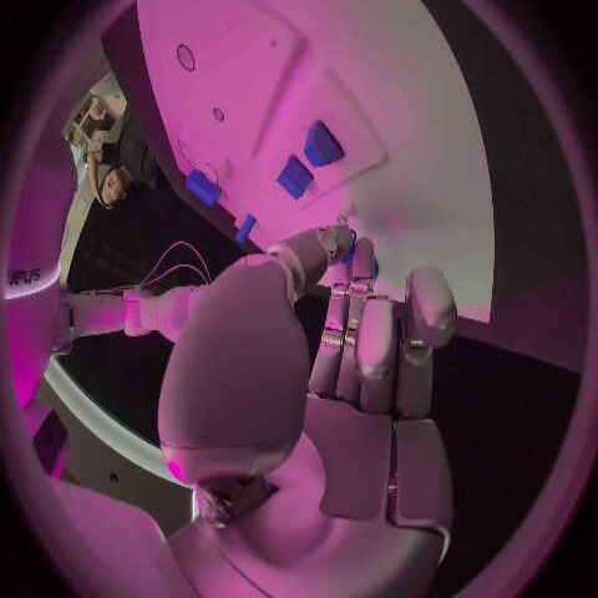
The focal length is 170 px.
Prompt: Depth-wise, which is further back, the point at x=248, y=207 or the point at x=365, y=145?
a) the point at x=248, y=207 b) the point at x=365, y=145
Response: a

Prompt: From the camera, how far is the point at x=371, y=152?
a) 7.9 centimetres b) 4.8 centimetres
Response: a

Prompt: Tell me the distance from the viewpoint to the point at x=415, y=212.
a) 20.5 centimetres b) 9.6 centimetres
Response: b

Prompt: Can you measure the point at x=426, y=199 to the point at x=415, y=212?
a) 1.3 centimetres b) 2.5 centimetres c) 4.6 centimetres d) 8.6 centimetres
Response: a

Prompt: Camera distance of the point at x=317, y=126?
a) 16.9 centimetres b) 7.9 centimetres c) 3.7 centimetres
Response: b

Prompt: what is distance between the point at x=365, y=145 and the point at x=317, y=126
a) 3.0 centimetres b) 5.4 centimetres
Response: a

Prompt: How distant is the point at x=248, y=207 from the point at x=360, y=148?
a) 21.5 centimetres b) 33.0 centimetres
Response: a

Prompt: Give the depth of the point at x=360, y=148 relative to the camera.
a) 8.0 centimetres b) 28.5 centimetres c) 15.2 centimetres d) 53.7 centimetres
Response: a

